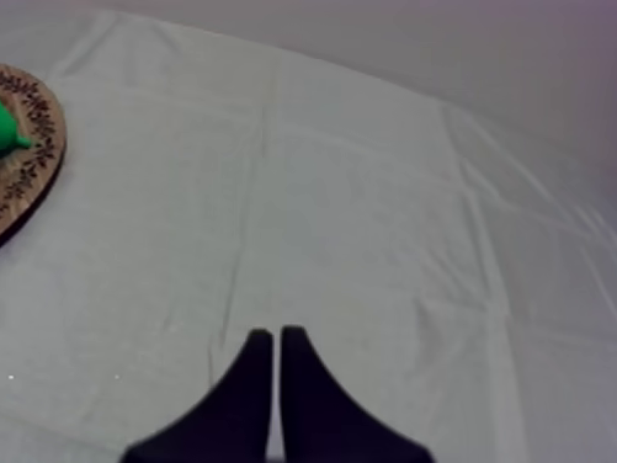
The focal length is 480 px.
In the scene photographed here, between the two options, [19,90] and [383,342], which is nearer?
[383,342]

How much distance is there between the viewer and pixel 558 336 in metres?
0.372

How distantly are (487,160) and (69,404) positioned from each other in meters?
0.509

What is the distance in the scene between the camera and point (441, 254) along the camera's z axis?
406 mm

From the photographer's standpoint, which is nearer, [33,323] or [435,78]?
[33,323]

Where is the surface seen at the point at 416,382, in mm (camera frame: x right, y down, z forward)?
(73, 101, 306)

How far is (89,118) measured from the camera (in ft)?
1.356

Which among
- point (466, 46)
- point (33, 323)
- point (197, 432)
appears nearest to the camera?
point (197, 432)

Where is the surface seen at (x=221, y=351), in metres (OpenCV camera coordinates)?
(-0.053, 0.074, 0.284)

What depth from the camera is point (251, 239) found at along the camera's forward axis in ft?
1.187

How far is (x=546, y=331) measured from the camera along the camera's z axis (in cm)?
37.2

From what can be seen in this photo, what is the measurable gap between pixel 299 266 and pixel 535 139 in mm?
474

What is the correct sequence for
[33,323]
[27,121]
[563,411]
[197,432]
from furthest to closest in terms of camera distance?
[27,121]
[563,411]
[33,323]
[197,432]

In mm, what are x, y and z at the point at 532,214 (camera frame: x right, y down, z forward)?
(252, -19, 497)

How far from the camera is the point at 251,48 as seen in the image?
1.924ft

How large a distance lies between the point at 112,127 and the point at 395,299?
11.60 inches

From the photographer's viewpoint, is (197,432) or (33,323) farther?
(33,323)

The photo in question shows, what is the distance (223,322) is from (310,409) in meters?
0.237

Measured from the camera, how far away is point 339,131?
0.503 meters

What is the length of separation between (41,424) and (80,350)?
2.12 inches

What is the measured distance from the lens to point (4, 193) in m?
0.314

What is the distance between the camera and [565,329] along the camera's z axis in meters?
0.380

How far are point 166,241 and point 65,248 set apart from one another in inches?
2.95
